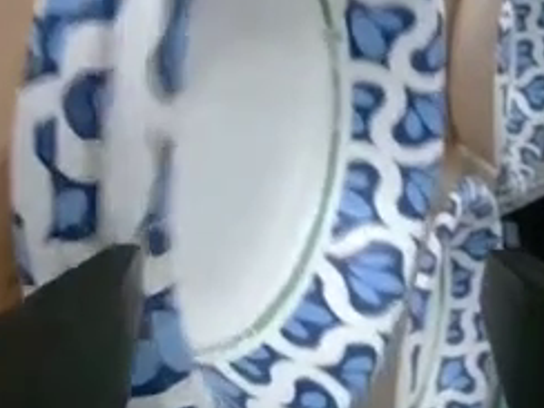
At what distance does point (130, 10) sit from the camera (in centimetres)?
11.2

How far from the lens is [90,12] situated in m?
0.11

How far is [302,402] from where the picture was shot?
209mm

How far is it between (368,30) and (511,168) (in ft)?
0.98

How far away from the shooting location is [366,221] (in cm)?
25.7

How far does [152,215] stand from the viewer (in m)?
0.12

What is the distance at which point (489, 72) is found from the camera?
0.42 meters

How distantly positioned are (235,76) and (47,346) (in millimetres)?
164

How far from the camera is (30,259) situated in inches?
4.77

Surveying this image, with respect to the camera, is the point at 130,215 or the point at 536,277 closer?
the point at 536,277

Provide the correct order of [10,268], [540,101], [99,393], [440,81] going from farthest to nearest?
1. [540,101]
2. [440,81]
3. [10,268]
4. [99,393]

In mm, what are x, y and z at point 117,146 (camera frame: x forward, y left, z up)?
(114, 25, 9)

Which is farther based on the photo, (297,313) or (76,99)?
(297,313)

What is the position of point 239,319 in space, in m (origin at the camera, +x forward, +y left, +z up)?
(0.227, 0.010, -0.036)

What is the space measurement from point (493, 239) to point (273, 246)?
25.0 cm

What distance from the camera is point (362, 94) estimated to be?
0.859 feet

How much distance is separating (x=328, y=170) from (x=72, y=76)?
157mm

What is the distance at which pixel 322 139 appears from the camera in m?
0.26

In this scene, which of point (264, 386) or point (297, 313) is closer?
point (264, 386)

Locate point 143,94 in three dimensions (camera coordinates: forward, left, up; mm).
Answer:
(113, 20, 17)

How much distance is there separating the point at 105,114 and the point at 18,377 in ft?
0.18

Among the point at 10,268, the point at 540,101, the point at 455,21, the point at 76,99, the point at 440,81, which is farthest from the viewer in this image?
the point at 540,101
